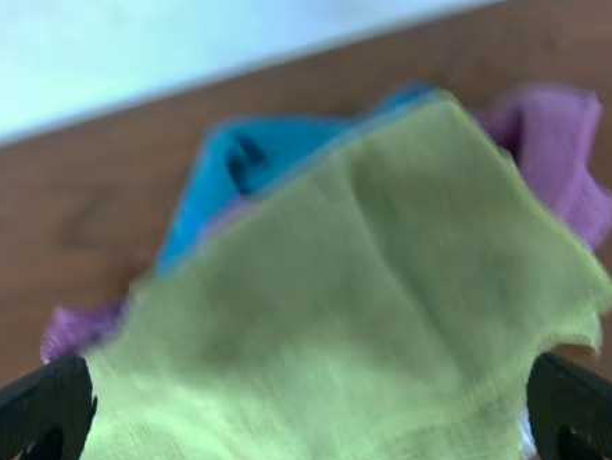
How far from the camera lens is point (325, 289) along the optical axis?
17.5 cm

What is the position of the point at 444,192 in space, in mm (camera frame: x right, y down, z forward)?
(57, -15, 184)

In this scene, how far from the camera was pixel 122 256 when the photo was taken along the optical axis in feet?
0.976

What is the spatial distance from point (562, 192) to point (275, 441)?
0.502ft

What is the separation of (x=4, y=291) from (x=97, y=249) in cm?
6.6

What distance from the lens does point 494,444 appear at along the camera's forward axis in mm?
178

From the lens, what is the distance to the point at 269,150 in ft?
0.797

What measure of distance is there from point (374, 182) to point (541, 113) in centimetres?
9.0

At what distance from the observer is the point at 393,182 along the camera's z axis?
186mm

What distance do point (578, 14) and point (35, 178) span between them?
0.426 metres

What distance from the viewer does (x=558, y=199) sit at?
0.610ft

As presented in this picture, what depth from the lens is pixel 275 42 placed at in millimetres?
342

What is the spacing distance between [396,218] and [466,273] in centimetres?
3.5

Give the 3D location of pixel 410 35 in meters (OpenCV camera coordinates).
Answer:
(0.081, -0.151, 0.347)

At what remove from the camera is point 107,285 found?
291 millimetres

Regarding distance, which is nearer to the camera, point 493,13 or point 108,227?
point 108,227

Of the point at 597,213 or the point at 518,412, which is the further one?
the point at 597,213

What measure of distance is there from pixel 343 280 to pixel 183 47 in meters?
0.237

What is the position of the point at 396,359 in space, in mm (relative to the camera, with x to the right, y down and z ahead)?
(34, 49, 172)

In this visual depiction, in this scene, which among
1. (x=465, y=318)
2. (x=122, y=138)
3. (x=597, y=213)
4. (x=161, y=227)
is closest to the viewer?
(x=465, y=318)

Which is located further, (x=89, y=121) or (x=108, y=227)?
(x=89, y=121)

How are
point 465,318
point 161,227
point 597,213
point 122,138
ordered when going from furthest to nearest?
point 122,138
point 161,227
point 597,213
point 465,318

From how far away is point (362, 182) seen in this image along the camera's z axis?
0.187 metres
